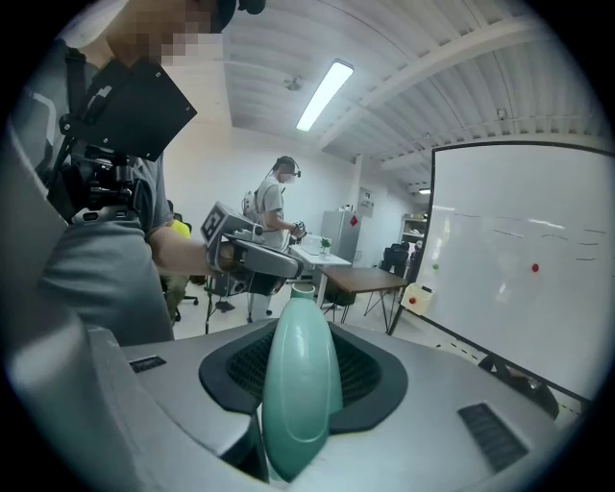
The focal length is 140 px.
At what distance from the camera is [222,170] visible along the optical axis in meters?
2.613

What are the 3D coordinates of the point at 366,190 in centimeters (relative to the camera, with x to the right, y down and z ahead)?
(165.2, -136.6, 353.9)

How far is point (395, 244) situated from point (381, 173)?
205.6 centimetres

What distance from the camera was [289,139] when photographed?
297.0 cm

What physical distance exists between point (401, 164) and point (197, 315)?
16.476 ft

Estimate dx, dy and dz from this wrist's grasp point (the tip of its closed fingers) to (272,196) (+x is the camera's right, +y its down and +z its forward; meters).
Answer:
(-0.292, -0.498, 1.246)

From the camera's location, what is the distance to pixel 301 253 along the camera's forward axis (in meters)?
2.549

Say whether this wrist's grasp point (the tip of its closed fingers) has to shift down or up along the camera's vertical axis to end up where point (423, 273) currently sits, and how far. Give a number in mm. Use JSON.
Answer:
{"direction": "down", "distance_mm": 127}

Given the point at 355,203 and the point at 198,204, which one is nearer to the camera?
the point at 198,204

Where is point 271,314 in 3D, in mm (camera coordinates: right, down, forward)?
(-488, 1096, 2068)

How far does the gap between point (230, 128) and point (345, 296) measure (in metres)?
4.183

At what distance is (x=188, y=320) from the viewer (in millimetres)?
1496

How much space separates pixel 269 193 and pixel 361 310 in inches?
98.52

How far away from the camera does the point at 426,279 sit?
2.262ft

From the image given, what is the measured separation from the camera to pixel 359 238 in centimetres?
371.0

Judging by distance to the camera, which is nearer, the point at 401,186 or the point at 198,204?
the point at 198,204

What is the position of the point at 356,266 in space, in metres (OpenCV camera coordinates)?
(1.422, 0.648, 3.807)

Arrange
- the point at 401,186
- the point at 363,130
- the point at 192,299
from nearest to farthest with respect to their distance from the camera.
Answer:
1. the point at 192,299
2. the point at 363,130
3. the point at 401,186

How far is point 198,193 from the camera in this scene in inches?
99.06

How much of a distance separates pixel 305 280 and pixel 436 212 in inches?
125.10

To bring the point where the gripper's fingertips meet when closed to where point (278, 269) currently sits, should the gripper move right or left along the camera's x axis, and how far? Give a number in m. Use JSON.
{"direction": "left", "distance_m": 0.028}

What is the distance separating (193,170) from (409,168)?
533.2 cm

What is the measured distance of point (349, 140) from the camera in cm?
289.4

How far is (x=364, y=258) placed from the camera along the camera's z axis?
3.917m

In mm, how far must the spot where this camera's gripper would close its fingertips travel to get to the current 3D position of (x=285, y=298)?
2753

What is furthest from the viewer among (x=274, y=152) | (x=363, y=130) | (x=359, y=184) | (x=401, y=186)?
(x=401, y=186)

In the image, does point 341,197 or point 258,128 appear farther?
point 341,197
